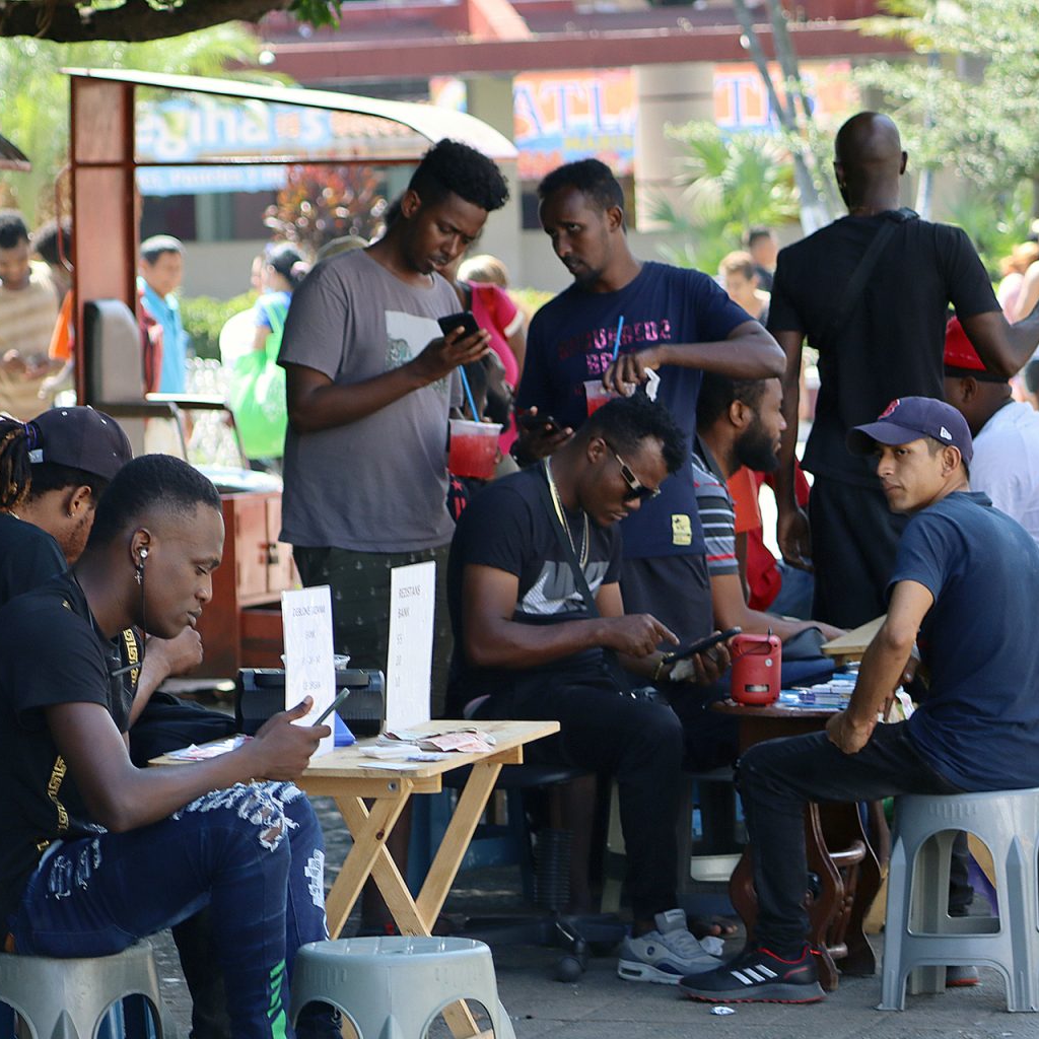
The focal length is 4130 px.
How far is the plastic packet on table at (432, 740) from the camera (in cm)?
877.6
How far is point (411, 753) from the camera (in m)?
8.51
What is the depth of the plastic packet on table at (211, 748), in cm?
794.8
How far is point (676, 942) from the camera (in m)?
9.93
